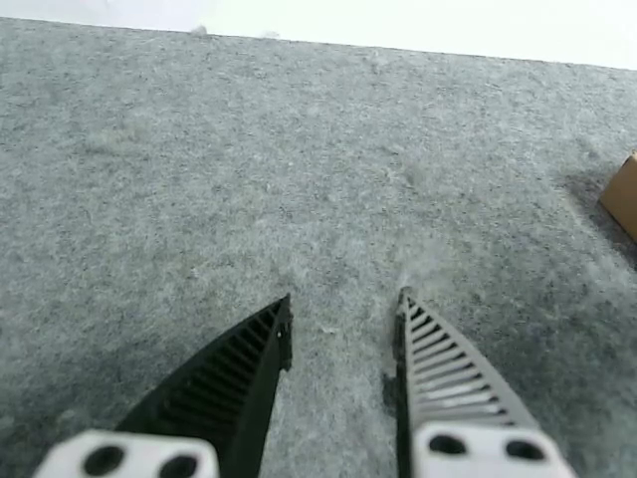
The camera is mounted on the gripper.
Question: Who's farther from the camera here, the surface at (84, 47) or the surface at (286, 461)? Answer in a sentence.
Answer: Of the surface at (84, 47) and the surface at (286, 461), the one sitting further away is the surface at (84, 47).

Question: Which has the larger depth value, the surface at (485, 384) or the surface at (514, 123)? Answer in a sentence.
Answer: Seen from the camera, of the surface at (485, 384) and the surface at (514, 123) the further one is the surface at (514, 123).

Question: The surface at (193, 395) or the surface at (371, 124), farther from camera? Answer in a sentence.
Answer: In terms of distance to the camera, between the surface at (193, 395) and the surface at (371, 124) the larger belongs to the surface at (371, 124).

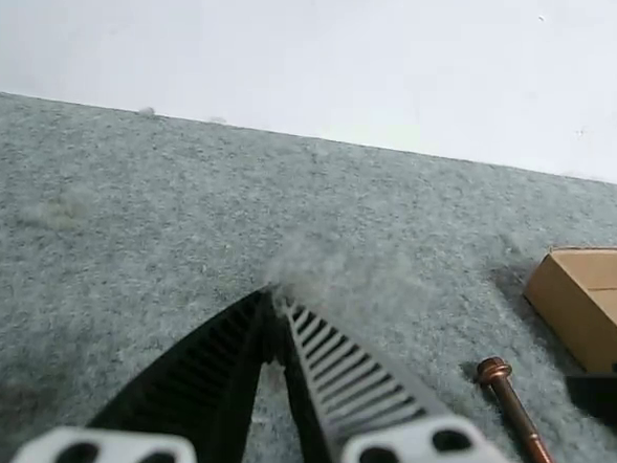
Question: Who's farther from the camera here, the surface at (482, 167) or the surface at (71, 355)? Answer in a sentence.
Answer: Of the surface at (482, 167) and the surface at (71, 355), the one sitting further away is the surface at (482, 167).

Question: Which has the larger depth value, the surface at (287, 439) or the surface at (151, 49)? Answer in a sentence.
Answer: Seen from the camera, of the surface at (287, 439) and the surface at (151, 49) the further one is the surface at (151, 49).

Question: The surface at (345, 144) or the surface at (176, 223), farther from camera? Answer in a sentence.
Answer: In terms of distance to the camera, between the surface at (345, 144) and the surface at (176, 223) the larger belongs to the surface at (345, 144).

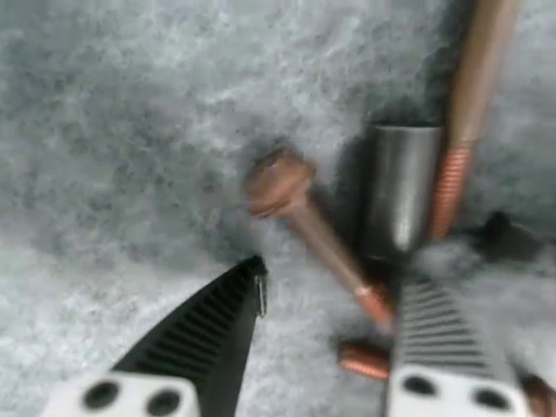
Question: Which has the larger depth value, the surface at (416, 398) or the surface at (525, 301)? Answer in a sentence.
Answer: Seen from the camera, of the surface at (416, 398) and the surface at (525, 301) the further one is the surface at (525, 301).

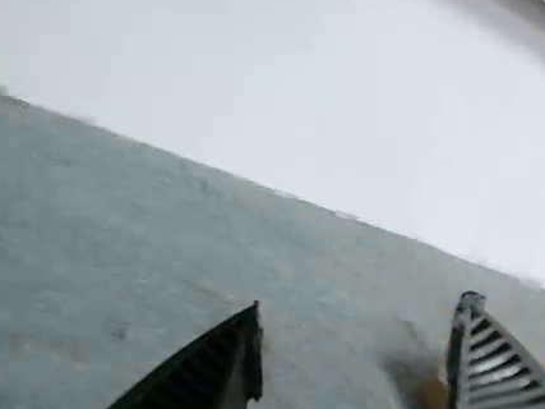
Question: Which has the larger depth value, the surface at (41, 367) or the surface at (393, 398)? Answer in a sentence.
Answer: Seen from the camera, of the surface at (41, 367) and the surface at (393, 398) the further one is the surface at (393, 398).

